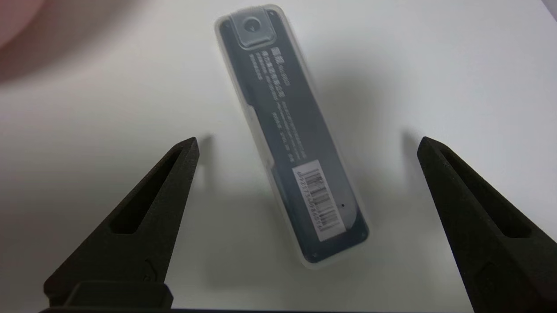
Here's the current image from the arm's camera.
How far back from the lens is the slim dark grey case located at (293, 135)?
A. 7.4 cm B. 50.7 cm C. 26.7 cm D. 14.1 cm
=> D.
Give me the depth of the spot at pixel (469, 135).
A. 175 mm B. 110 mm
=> A.
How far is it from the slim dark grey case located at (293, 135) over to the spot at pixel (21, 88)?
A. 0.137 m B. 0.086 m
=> A.
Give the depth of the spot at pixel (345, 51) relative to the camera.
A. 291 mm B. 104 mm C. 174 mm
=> C.
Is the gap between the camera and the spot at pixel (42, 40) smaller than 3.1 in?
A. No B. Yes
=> A.
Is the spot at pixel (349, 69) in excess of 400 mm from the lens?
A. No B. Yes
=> A.
